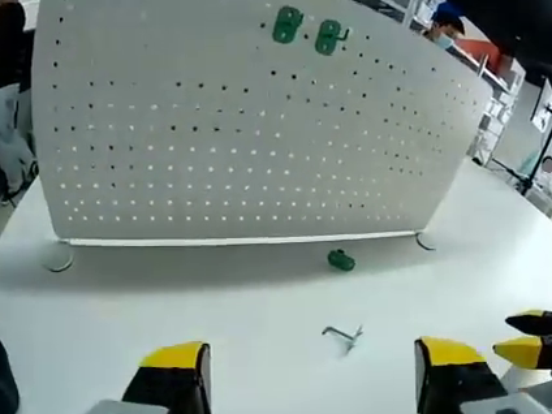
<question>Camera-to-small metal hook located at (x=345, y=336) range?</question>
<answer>1.0 feet.</answer>
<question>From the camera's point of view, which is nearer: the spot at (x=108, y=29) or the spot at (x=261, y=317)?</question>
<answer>The spot at (x=108, y=29).</answer>
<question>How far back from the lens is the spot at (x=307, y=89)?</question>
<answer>1.0 feet.</answer>
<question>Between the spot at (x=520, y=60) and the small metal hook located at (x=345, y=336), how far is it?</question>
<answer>18.0 feet.</answer>
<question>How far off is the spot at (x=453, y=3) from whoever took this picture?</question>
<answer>7.8 feet.</answer>
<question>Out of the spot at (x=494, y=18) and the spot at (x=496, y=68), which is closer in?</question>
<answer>The spot at (x=494, y=18).</answer>
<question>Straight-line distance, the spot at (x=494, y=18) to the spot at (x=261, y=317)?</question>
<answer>14.7 feet.</answer>
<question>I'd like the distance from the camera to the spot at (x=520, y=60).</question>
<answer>9.2 feet.</answer>
